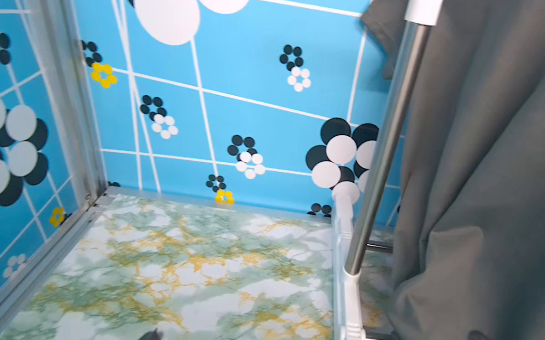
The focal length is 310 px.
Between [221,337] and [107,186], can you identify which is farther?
[107,186]

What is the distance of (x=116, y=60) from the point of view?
1.697ft

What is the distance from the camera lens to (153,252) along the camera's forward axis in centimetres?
48.6

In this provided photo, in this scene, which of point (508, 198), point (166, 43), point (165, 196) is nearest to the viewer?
point (508, 198)

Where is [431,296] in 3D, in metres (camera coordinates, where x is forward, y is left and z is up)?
(0.326, -0.181, -0.134)

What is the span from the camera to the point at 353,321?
1.225 feet

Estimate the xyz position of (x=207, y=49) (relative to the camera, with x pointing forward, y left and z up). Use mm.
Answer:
(497, 98, 176)

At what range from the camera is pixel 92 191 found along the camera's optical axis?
59.4 cm

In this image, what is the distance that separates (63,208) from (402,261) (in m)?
0.56

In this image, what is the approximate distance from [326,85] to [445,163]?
237 mm

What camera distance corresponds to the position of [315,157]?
1.864ft

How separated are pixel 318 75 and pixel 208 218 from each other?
0.30 m

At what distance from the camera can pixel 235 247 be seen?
0.51 meters

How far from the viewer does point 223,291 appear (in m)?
0.44

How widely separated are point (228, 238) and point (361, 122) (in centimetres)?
29.6

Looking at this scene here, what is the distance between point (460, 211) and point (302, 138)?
11.56 inches

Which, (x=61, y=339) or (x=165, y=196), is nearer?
(x=61, y=339)

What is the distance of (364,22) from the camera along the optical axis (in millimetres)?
444

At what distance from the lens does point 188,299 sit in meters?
0.42

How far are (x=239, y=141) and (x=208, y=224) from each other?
0.15 metres

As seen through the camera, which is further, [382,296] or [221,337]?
[382,296]

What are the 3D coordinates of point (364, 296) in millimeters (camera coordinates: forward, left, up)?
(455, -143, -183)

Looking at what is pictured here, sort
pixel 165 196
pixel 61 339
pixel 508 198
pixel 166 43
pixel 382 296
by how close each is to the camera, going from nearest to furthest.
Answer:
pixel 508 198, pixel 61 339, pixel 382 296, pixel 166 43, pixel 165 196
